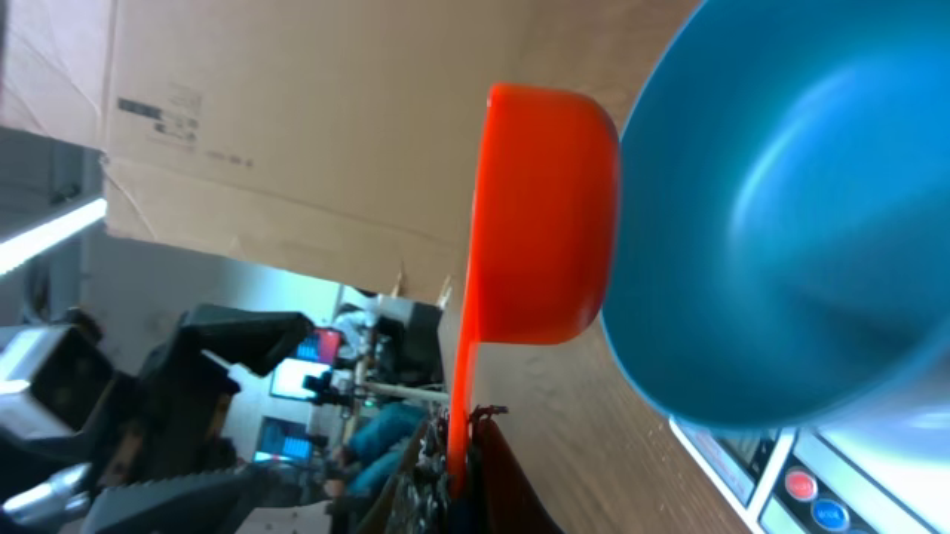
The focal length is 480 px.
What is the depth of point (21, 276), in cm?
325.8
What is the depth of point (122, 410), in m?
0.26
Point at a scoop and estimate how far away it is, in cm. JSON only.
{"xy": [549, 165], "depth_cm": 9.3}
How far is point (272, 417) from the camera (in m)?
3.93
